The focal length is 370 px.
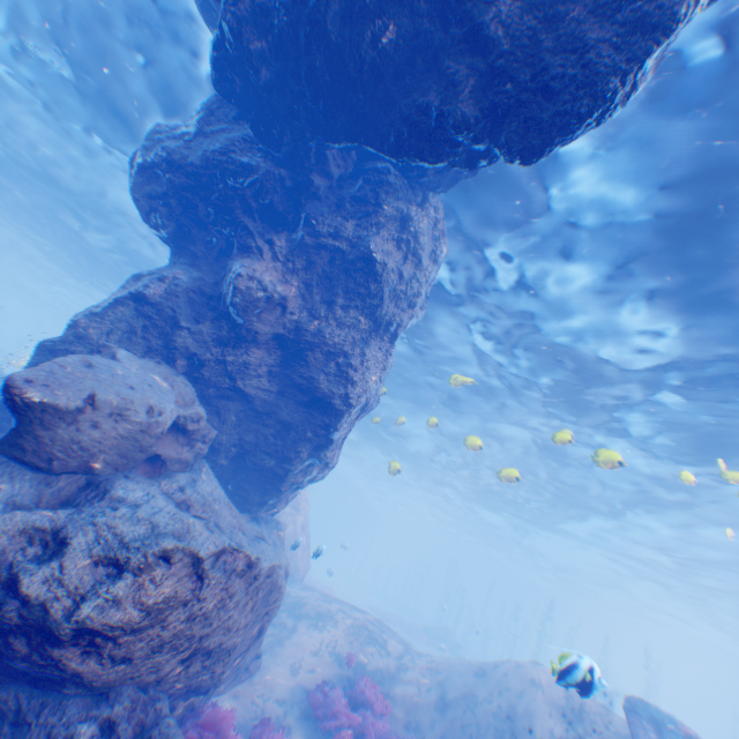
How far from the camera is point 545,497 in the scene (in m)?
26.8

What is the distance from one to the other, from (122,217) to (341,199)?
16219mm

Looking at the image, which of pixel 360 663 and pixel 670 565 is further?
pixel 670 565

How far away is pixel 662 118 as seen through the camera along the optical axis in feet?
22.1

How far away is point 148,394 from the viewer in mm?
6539

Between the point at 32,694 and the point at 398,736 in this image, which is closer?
the point at 32,694

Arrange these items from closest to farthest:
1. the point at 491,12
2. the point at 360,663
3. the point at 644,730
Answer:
1. the point at 491,12
2. the point at 644,730
3. the point at 360,663

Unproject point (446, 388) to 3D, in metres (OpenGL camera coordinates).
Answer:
(4.00, -0.99, -19.23)

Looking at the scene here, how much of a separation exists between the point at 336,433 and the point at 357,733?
7189 millimetres

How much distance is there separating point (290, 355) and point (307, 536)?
15.0 meters

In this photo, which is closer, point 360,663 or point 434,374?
point 360,663

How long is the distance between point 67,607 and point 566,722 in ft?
39.6

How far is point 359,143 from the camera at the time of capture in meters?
6.52

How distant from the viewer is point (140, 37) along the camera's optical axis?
388 inches

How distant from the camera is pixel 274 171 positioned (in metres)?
7.66

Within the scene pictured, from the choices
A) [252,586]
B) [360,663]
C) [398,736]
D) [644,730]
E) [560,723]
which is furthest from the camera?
[360,663]

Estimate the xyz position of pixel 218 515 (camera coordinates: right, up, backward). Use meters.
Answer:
(-2.89, -2.80, -7.09)

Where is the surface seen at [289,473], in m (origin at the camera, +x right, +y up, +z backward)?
(-2.10, -2.73, -9.65)

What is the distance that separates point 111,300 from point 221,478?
5.05m

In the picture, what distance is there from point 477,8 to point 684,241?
7184 mm

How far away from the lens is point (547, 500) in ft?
89.4

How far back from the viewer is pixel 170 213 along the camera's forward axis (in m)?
8.18

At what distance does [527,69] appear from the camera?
14.7ft
